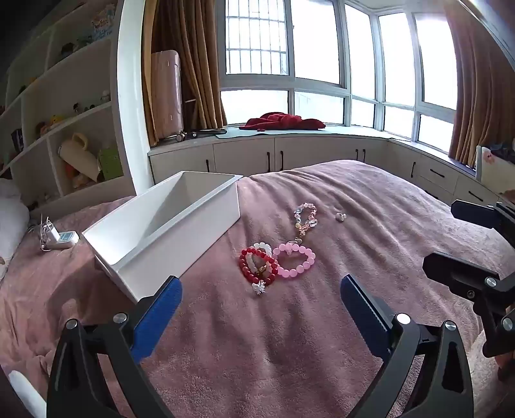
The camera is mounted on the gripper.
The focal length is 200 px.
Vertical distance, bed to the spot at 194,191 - 5 centimeters
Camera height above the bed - 22 centimeters
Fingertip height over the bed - 12 centimeters
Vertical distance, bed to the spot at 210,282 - 0 centimeters
